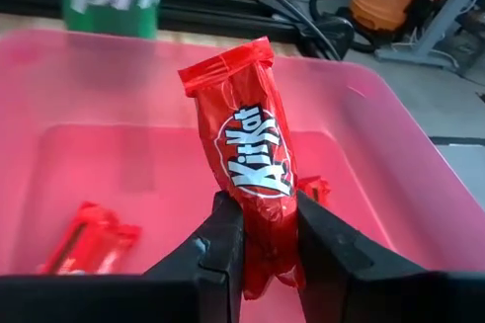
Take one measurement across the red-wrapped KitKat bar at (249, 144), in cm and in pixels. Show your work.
True size ≈ 7.0 cm
Endpoints: (223, 53), (290, 285)
Size in the image = √((290 - 223)² + (285 - 53)²) = 241 px
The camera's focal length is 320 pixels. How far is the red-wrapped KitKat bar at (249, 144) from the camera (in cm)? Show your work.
Distance = focal length × true size / size in the image = 320 × 7.0 / 241 = 9.3 cm
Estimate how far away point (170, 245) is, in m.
0.19
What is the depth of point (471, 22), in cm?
251.8
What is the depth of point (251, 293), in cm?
9.1
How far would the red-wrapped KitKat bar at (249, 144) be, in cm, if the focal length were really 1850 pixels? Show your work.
Distance = focal length × true size / size in the image = 1850 × 7.0 / 241 = 53.7 cm
